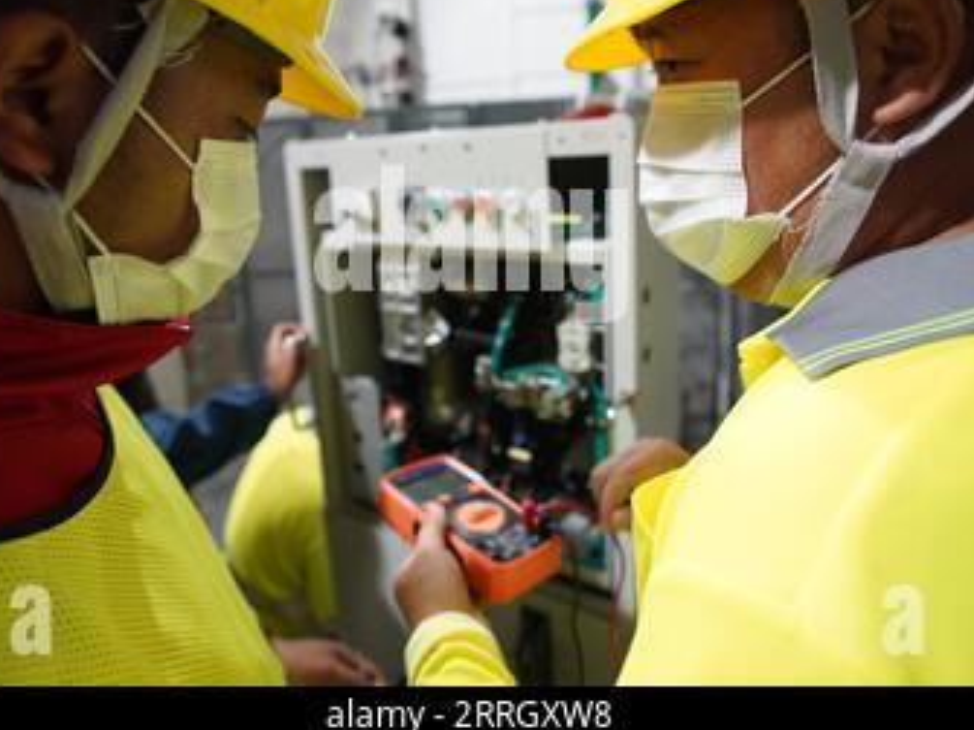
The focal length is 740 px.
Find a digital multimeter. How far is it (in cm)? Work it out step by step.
Location: (472, 527)
Edge pixels: (393, 472), (548, 577)
Size in pixels = √((548 - 393)² + (577 - 472)²) = 187 px
True size ≈ 16.1 cm
Distance = focal length × true size / size in pixels = 740 × 16.1 / 187 = 63.7 cm
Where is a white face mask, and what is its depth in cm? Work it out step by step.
Location: (710, 175)
Edge pixels: (710, 277), (713, 82)
Size in pixels = √((713 - 710)² + (277 - 82)²) = 195 px
True size ≈ 11.1 cm
Distance = focal length × true size / size in pixels = 740 × 11.1 / 195 = 42.1 cm
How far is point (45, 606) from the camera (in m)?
0.347
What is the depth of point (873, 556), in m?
0.291
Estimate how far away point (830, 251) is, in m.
0.385
